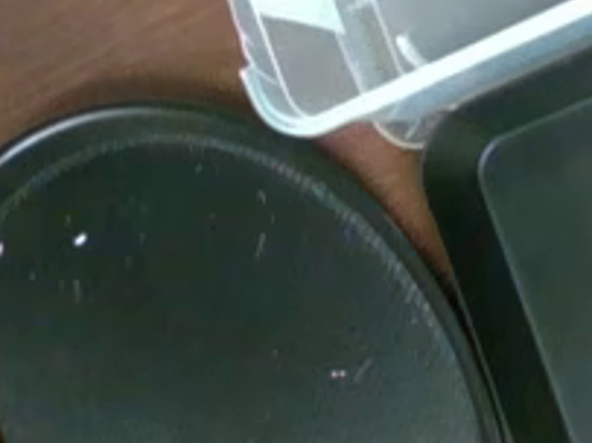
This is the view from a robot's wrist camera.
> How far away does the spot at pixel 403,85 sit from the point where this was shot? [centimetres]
approximately 29.3 centimeters
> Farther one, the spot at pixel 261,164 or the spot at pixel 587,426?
the spot at pixel 261,164
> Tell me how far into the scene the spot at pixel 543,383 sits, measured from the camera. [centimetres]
approximately 37.3 centimeters
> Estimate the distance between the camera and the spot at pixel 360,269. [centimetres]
approximately 41.1 centimeters
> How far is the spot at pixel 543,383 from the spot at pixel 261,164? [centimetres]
approximately 15.9 centimeters
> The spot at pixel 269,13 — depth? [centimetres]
approximately 33.3 centimeters
